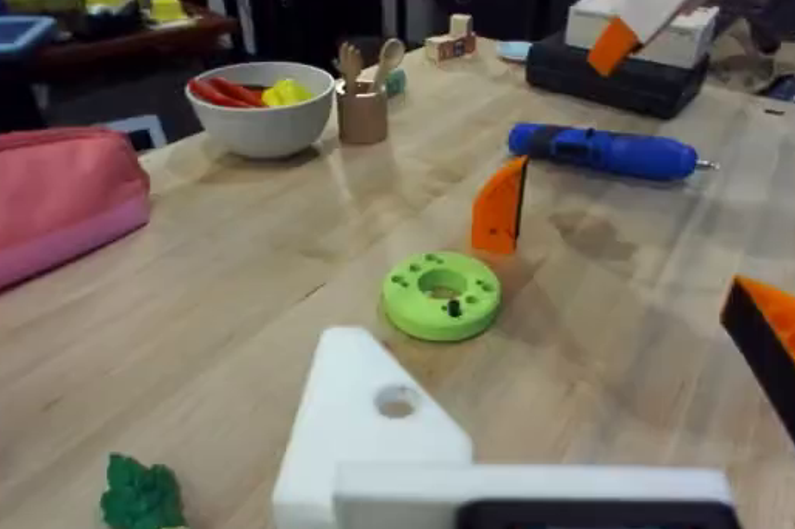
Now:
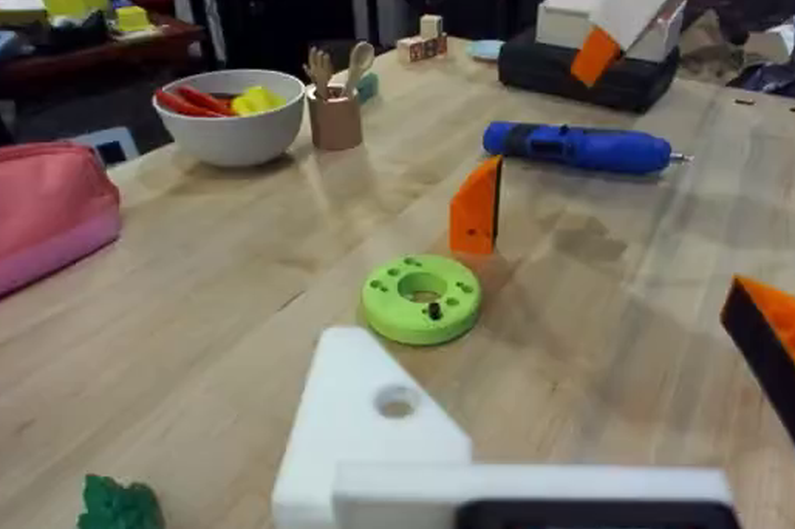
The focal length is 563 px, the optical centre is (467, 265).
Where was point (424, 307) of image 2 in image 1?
[444, 303]
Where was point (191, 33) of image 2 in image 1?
[222, 24]
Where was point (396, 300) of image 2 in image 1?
[416, 296]
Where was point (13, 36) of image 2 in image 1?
[51, 22]
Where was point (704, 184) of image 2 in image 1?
[730, 193]
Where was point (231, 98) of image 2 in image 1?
[261, 89]
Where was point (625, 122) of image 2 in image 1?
[651, 128]
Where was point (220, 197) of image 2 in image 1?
[247, 187]
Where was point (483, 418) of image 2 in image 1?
[498, 416]
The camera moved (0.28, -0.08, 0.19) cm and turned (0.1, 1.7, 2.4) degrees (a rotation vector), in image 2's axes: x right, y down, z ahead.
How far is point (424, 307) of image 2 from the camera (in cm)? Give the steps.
Same point in image 1: (444, 303)
Lens distortion: small
Corrected for the turn = (444, 303) rotated by (-0.1, -1.7, -2.4) degrees = (429, 305)
Disparity in x = 429 - 424 = 5 px, too small to triangulate
Depth ≈ 40.4 cm
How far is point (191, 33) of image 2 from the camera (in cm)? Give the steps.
Same point in image 1: (222, 24)
Lens distortion: small
Corrected for the turn = (222, 24) rotated by (-0.1, -1.7, -2.4) degrees = (192, 33)
Disparity in x = 192 - 191 = 1 px, too small to triangulate
Depth ≈ 145.0 cm
